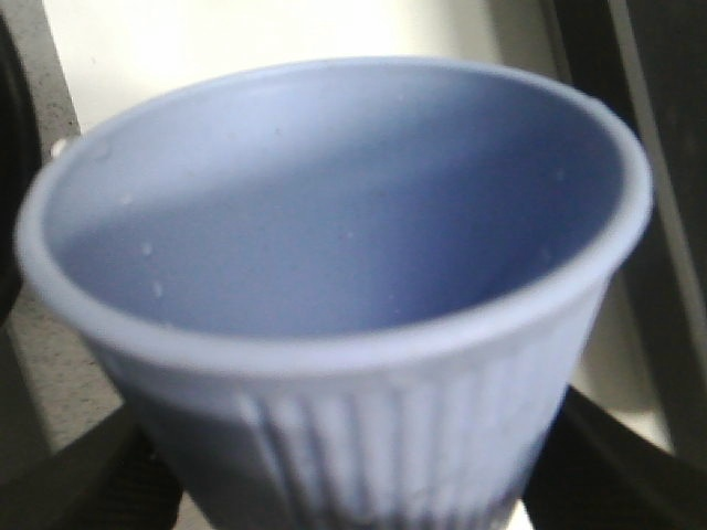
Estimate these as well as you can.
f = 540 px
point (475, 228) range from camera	11 cm
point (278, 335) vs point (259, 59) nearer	Point (278, 335)
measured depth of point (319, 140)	11 cm
